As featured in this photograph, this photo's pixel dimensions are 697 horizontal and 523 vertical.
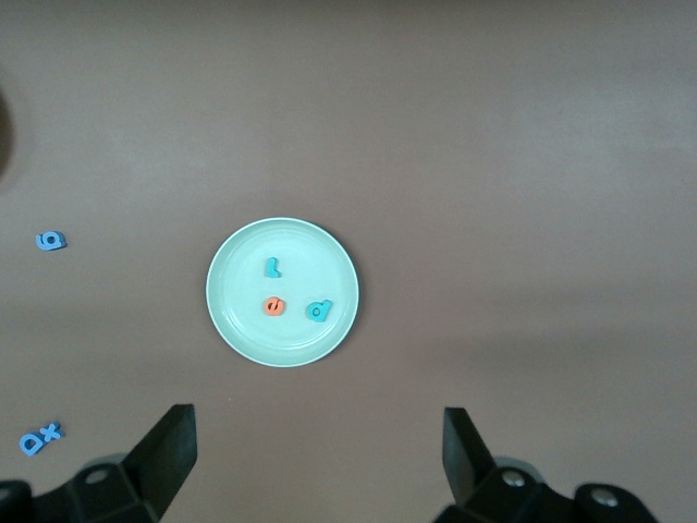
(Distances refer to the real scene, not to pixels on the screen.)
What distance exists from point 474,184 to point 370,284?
0.189 m

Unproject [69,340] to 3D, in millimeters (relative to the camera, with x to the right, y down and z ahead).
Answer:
(-399, 109, 591)

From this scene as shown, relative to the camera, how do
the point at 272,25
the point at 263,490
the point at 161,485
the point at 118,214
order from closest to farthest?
the point at 161,485 < the point at 272,25 < the point at 118,214 < the point at 263,490

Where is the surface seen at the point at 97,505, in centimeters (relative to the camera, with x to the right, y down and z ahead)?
(-5.8, 5.5, 9.5)

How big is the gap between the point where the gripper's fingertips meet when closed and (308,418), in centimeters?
46.5

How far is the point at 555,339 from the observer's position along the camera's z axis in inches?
22.59

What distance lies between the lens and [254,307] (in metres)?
0.572

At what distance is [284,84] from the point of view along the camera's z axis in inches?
21.26

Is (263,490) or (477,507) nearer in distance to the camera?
(477,507)

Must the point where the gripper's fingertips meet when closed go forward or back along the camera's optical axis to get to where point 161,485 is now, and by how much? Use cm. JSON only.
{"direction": "back", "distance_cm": 4.2}

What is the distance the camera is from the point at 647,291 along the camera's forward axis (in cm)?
56.3

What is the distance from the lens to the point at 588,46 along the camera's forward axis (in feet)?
1.723

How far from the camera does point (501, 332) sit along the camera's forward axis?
0.575 meters

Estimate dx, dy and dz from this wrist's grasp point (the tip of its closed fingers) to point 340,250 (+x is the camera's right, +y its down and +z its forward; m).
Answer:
(-0.003, -0.077, 0.377)

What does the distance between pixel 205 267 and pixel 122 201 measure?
0.465 ft

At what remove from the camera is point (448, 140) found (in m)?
0.544

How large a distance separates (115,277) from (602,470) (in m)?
0.737

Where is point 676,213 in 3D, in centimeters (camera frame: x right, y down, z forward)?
(42.8, -6.6, 54.9)

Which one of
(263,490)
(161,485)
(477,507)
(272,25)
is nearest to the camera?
(477,507)

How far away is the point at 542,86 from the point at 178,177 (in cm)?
48.8

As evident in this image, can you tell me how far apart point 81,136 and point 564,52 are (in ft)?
2.088

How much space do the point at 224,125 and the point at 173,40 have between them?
0.124 m

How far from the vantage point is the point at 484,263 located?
1.847ft

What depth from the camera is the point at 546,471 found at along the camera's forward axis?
0.598 metres

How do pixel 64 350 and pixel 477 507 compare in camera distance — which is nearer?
pixel 477 507

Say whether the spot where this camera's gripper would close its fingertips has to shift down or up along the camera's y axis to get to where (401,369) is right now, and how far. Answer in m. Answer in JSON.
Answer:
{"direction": "down", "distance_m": 0.088}
